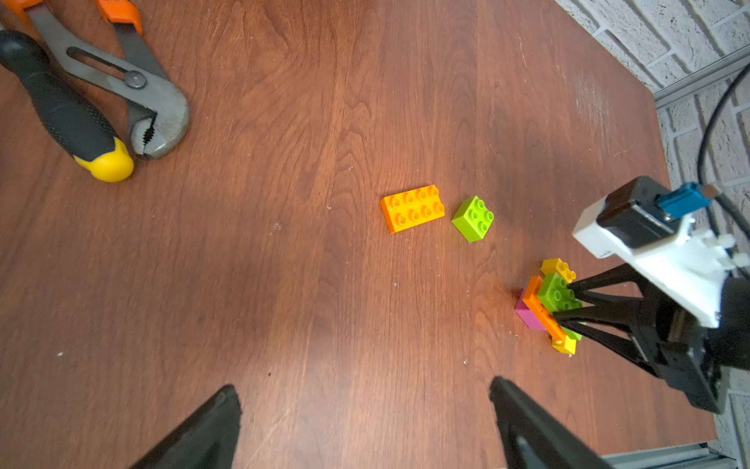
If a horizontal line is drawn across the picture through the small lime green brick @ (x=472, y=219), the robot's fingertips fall below it.
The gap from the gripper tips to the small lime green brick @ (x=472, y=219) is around 21.7 cm.
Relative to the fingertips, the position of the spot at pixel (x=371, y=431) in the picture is lower.
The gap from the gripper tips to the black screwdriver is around 20.6 cm.
